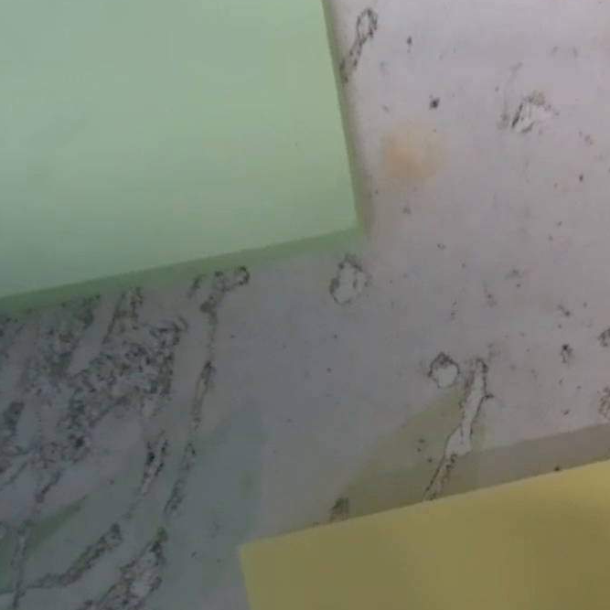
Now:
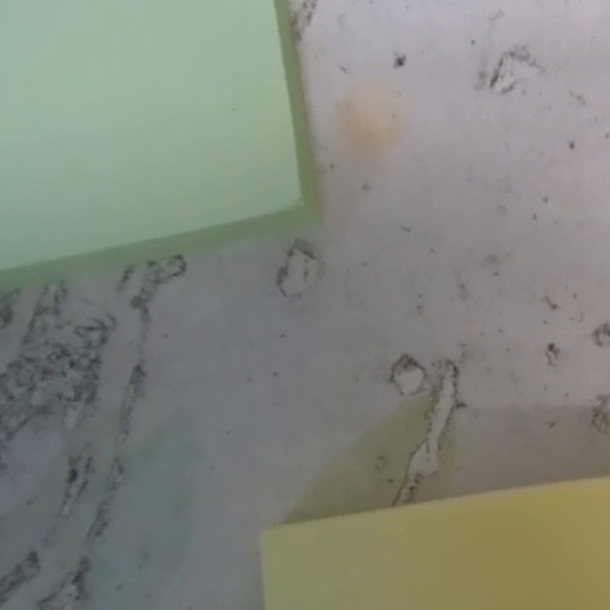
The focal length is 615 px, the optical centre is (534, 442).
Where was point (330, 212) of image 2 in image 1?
[375, 231]
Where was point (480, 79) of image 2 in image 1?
[503, 120]
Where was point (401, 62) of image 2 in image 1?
[435, 104]
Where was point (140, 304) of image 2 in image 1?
[208, 308]
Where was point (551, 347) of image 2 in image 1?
[565, 348]
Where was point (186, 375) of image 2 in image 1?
[250, 371]
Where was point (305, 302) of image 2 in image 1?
[354, 308]
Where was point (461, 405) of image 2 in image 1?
[489, 396]
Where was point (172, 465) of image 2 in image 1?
[239, 448]
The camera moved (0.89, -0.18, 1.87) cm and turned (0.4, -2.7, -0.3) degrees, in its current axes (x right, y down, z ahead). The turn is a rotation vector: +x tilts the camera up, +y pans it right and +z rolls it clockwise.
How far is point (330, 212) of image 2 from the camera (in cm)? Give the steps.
In image 1: (375, 231)
Lens distortion: small, but non-square pixels can throw off triangulation
Estimated depth ~ 10.1 cm
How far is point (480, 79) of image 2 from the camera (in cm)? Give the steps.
In image 1: (503, 120)
Lens distortion: small, but non-square pixels can throw off triangulation
Estimated depth ~ 10.1 cm
